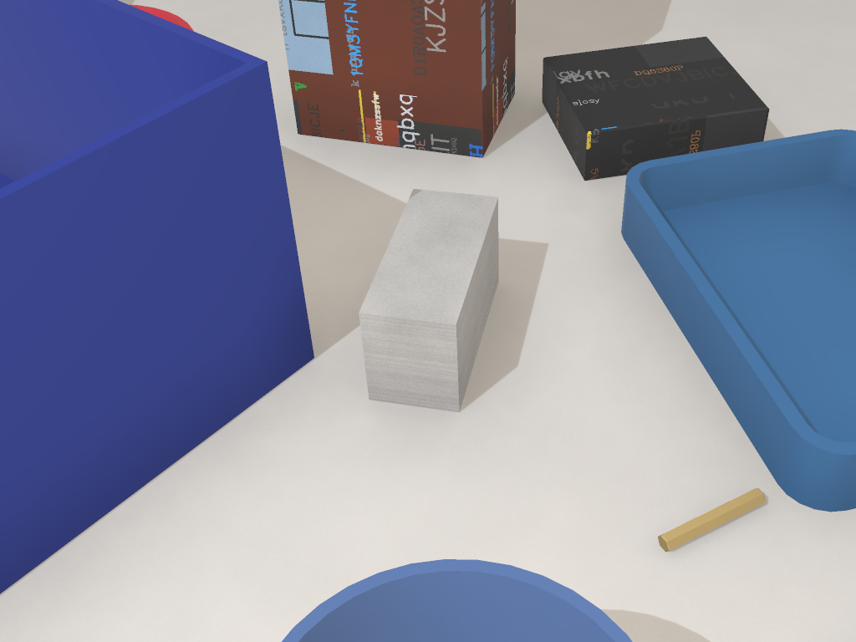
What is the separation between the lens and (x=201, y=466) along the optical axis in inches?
13.83

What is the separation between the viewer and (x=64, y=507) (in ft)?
1.06

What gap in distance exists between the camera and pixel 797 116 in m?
0.50

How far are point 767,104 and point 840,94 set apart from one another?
0.124 ft

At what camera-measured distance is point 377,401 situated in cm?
37.0

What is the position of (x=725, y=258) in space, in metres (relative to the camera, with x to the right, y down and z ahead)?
(0.118, -0.025, 0.418)

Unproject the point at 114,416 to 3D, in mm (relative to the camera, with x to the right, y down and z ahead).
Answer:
(-96, 29, 322)

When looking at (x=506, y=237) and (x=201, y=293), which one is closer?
(x=201, y=293)

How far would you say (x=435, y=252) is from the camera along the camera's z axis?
14.47 inches

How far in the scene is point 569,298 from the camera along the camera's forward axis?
1.340 ft

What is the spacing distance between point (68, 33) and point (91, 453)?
6.09 inches

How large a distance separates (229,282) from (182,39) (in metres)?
0.08

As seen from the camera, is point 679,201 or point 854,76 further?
point 854,76

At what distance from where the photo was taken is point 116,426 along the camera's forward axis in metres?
0.33

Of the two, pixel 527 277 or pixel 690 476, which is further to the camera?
pixel 527 277

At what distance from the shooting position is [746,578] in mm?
308

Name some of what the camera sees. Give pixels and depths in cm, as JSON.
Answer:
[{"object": "box", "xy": [649, 104], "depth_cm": 46.7}]

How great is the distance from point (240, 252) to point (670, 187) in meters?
0.19
